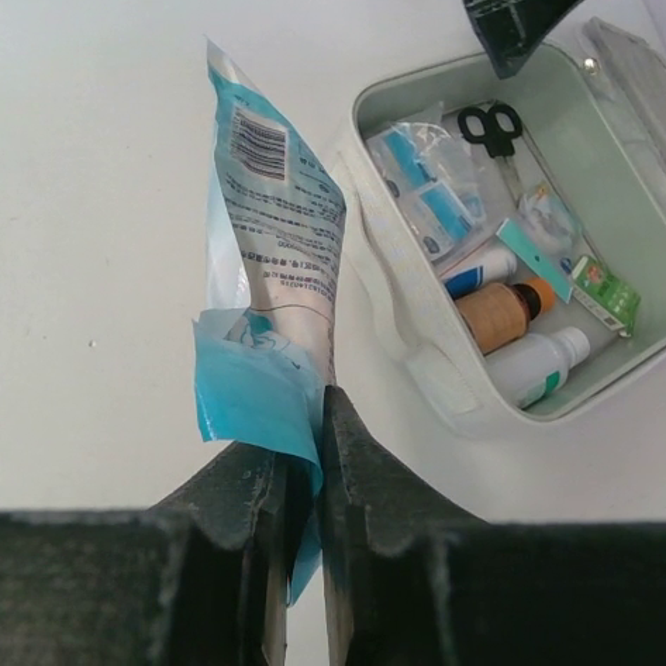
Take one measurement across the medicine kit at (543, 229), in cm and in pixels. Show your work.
True size ≈ 25.8 cm
Opposite edges: (460, 58), (620, 388)
Apparent size = √((620 - 460)² + (388 - 58)²) = 367 px
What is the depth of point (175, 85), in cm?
44.7
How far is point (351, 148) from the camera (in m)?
0.39
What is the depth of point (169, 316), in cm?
39.7
